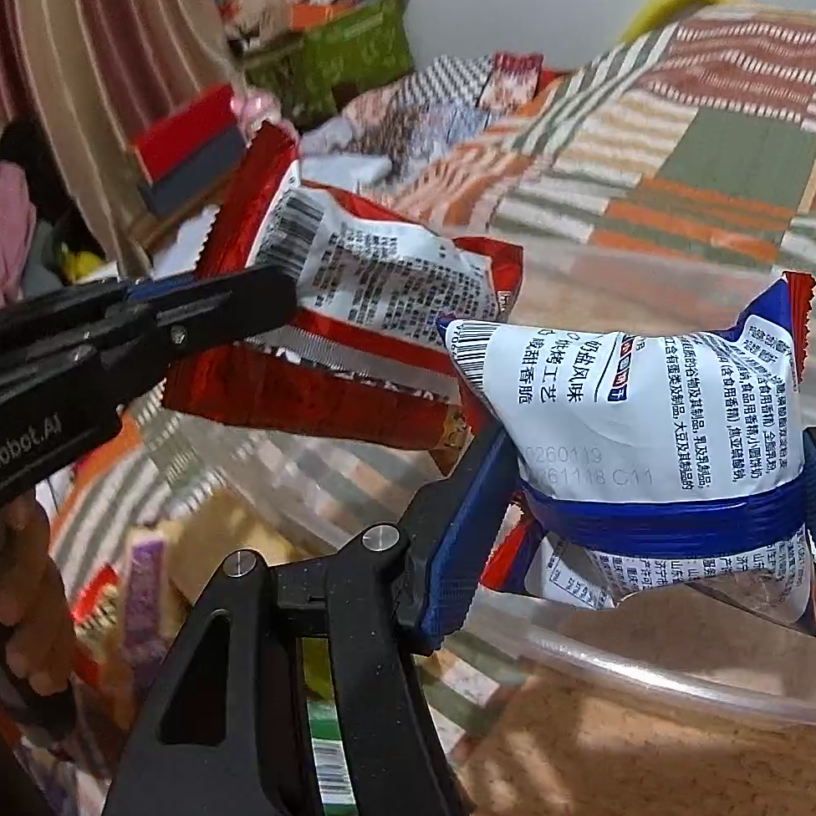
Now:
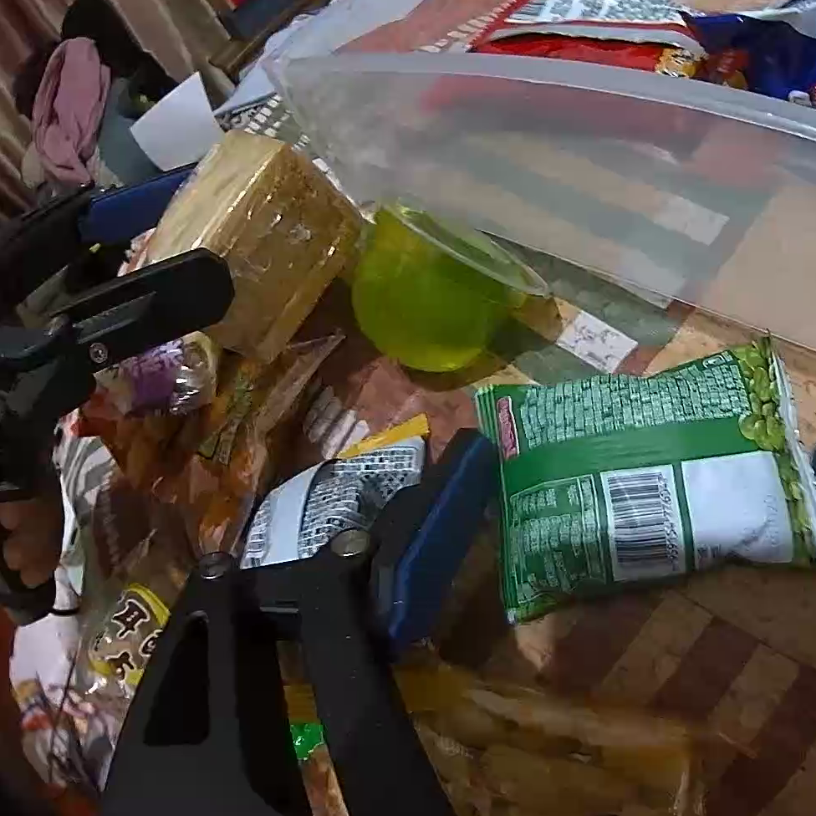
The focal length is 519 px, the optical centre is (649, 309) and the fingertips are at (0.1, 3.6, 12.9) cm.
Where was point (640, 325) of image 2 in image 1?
[500, 672]
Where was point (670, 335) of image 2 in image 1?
[522, 681]
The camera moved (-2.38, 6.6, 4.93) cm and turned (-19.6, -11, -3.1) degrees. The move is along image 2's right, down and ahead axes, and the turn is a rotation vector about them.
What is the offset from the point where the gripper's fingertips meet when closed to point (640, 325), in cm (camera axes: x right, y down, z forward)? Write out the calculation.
In image 1: (500, 672)
Lens distortion: too large to triangulate
Estimated depth: about 14.2 cm
Right of the camera = (x - centre x) * depth / focal length = (640 - 649) * 14.2 / 519 = -0.2 cm
Down from the camera = (y - centre y) * depth / focal length = (325 - 309) * 14.2 / 519 = 0.4 cm
Offset = (right, down, depth) - fingertips = (-0.2, 0.4, 14.2) - (0.1, 3.6, 12.9) = (-0.3, -3.2, 1.3) cm
If I closed now, would that point be between the fingertips? no
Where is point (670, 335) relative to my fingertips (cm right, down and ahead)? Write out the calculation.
In image 1: (522, 681)
Lens distortion: too large to triangulate
Estimated depth: about 13.9 cm
Right of the camera = (x - centre x) * depth / focal length = (670 - 649) * 13.9 / 519 = 0.6 cm
Down from the camera = (y - centre y) * depth / focal length = (335 - 309) * 13.9 / 519 = 0.7 cm
Offset = (right, down, depth) - fingertips = (0.6, 0.7, 13.9) - (0.1, 3.6, 12.9) = (0.5, -2.9, 1.0) cm
If I closed now, would that point be between the fingertips? no
